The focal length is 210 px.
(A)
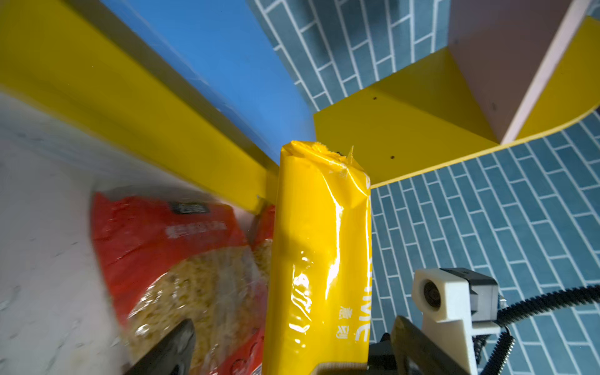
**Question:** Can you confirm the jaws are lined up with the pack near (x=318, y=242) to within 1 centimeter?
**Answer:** no

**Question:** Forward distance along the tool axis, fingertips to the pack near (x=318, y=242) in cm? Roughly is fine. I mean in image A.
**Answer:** 3 centimeters

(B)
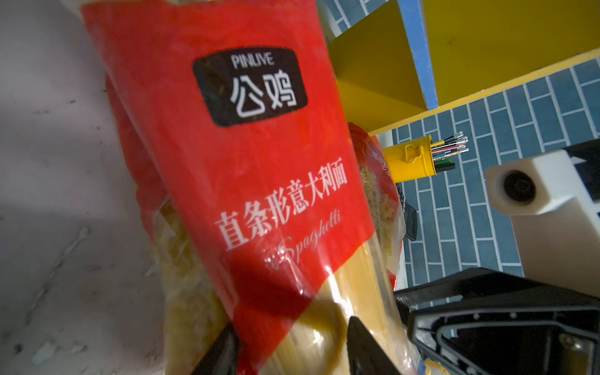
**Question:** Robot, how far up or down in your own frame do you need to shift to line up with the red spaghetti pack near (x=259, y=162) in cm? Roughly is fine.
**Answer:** 7 centimeters up

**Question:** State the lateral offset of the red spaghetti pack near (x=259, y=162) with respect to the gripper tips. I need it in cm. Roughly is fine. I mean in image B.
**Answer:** 1 centimeter left

